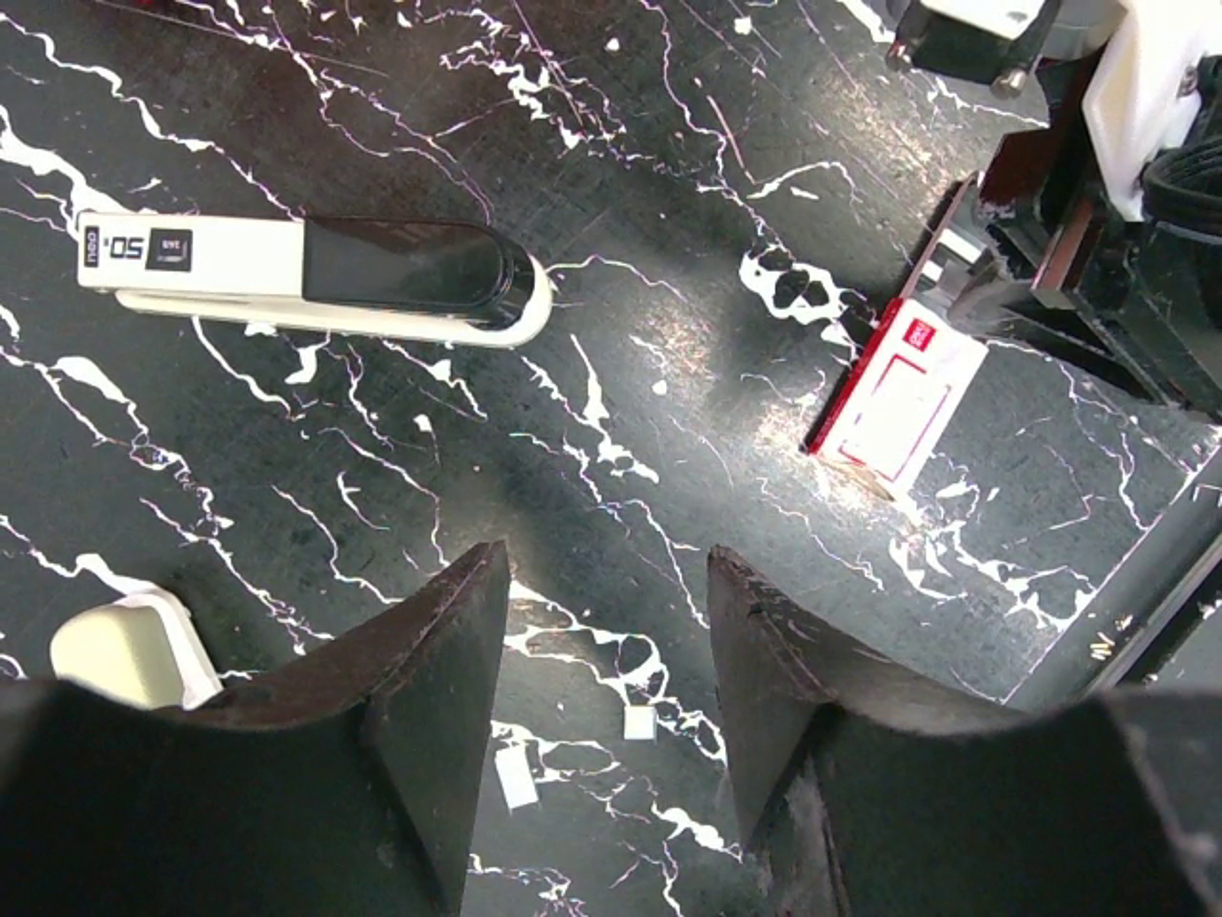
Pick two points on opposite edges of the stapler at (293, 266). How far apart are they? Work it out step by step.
Physical size ≈ 15.2 cm
Edges: (79, 247), (550, 291)
Size in pixels = sqrt((550 - 79)^2 + (291 - 247)^2) = 473 px
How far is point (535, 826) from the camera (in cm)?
30.1
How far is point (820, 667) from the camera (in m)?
0.085
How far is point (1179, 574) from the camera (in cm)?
31.4
